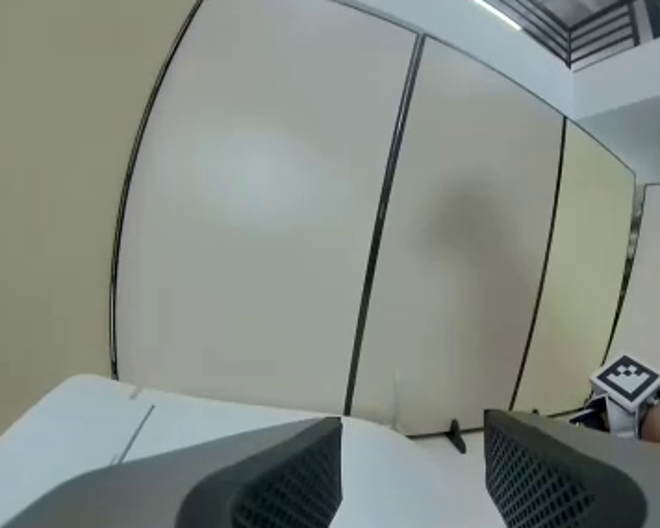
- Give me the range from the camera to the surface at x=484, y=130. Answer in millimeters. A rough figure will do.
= 1014
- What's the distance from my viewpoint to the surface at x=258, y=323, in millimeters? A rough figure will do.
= 969
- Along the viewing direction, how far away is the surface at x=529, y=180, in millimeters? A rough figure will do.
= 1056
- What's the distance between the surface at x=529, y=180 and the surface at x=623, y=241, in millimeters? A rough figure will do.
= 1009
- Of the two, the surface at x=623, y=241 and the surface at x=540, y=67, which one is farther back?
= surface at x=540, y=67
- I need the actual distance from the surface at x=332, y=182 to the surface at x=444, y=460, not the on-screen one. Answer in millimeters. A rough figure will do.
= 1183
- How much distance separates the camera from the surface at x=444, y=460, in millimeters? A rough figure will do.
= 935
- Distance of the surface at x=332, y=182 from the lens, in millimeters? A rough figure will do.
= 965
